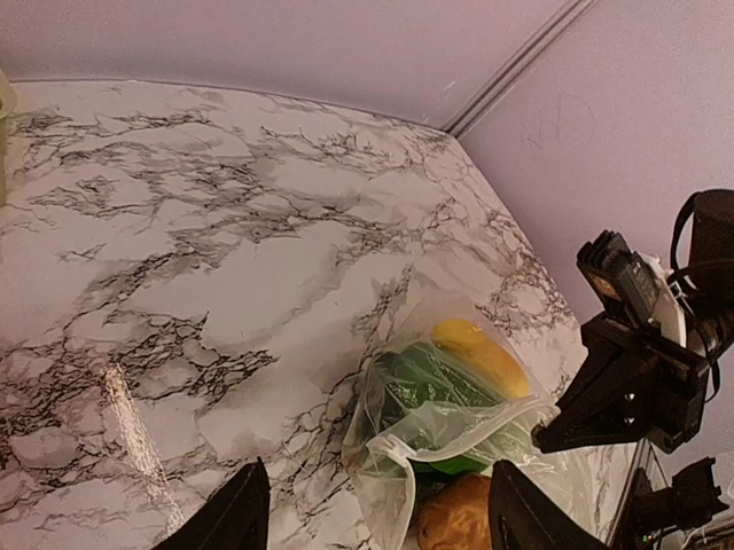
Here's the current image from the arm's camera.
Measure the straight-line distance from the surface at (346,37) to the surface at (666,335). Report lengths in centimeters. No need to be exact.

around 49 centimeters

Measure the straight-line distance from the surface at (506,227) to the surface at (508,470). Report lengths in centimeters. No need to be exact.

around 61 centimeters

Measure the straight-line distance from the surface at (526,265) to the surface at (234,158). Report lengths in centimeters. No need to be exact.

around 48 centimeters

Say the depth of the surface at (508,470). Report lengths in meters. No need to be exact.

around 0.08 meters

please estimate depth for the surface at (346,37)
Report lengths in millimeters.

around 441 millimeters

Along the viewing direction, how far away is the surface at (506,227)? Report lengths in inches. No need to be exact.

around 25 inches

